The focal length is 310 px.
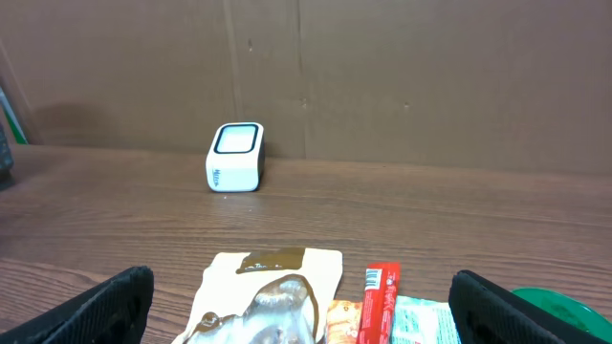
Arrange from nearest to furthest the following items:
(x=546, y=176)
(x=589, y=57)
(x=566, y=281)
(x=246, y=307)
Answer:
(x=246, y=307)
(x=566, y=281)
(x=589, y=57)
(x=546, y=176)

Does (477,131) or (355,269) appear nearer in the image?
(355,269)

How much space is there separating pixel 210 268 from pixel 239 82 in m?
0.395

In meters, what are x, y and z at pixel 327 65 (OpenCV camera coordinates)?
(0.045, -0.193, 0.567)

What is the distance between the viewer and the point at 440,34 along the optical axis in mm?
499

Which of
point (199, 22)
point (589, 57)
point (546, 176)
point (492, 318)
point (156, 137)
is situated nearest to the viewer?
point (492, 318)

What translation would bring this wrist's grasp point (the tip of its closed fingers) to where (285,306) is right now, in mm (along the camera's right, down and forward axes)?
(-16, 90, 190)

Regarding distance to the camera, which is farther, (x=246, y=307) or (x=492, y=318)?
(x=246, y=307)

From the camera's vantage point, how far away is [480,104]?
52.6 cm

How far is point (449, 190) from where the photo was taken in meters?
0.506

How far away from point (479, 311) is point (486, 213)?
423 millimetres

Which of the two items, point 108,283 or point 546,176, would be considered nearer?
point 108,283

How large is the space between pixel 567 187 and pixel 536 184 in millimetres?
41

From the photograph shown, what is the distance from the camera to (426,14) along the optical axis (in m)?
0.492

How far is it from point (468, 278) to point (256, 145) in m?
0.474

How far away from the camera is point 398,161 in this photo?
23.87 inches

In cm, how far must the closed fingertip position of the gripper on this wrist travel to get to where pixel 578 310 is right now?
20.6

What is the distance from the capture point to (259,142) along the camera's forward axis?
1.781ft

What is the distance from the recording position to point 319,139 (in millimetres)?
632

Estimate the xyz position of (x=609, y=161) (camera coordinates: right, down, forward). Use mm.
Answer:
(508, -17, 510)

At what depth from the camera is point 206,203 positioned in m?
0.509

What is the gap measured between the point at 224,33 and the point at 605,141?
0.686m

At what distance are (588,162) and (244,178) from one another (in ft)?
1.908

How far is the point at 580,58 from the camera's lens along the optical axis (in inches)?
18.23

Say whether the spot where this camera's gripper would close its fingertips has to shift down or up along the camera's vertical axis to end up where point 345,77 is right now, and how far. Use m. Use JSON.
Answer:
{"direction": "up", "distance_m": 0.206}

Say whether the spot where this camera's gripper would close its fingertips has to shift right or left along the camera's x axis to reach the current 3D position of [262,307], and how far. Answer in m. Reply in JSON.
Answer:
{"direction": "left", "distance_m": 0.037}

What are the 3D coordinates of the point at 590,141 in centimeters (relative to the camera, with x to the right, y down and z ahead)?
(47.3, -4.8, 50.6)
